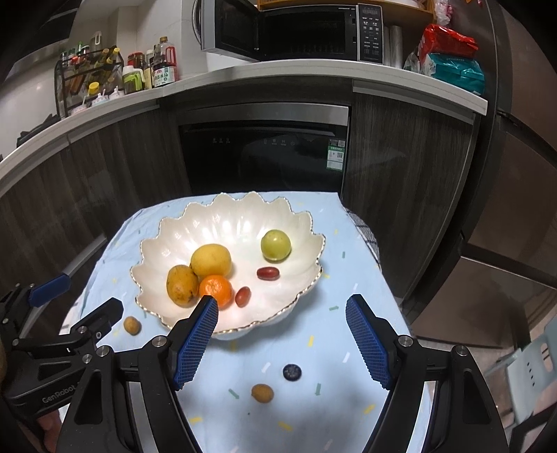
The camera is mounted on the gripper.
Between the spot at pixel x=432, y=329 and the spot at pixel x=433, y=131, the one that comes first in depth is the spot at pixel x=433, y=131.
As for the spot at pixel x=362, y=324 and the spot at pixel x=319, y=210, the farther away is the spot at pixel x=319, y=210.
The range from the camera to the spot at pixel x=279, y=371 is 21.4cm.
Relative to the camera, the spot at pixel x=143, y=279 sits at a depth of 25.9cm.
By my estimate, the spot at pixel x=207, y=360 is 22.3cm from the camera.
